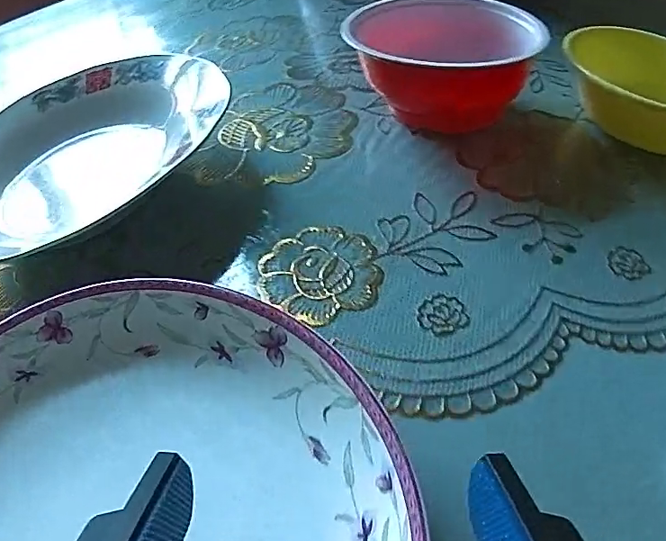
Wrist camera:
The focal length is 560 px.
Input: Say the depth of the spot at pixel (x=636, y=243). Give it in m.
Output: around 0.246 m
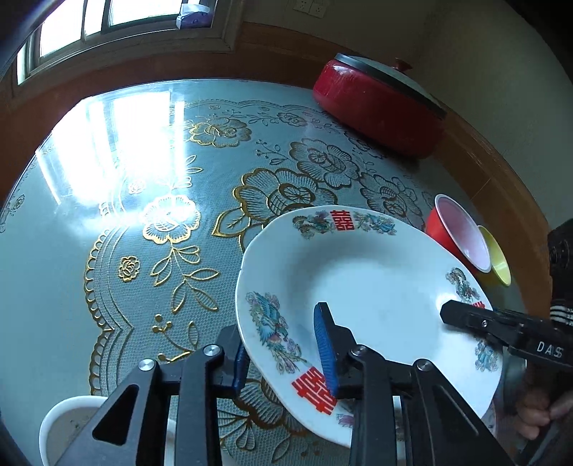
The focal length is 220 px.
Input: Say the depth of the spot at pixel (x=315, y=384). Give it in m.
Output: around 0.082 m
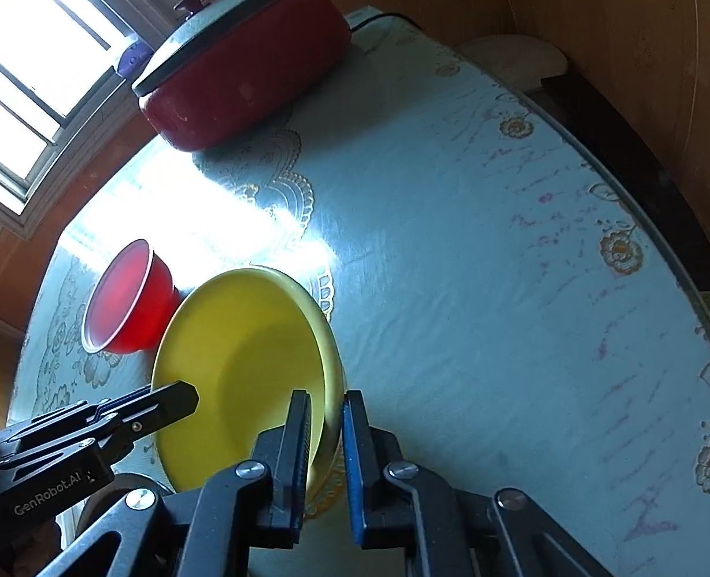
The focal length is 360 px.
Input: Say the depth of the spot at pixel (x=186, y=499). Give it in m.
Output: around 0.064 m
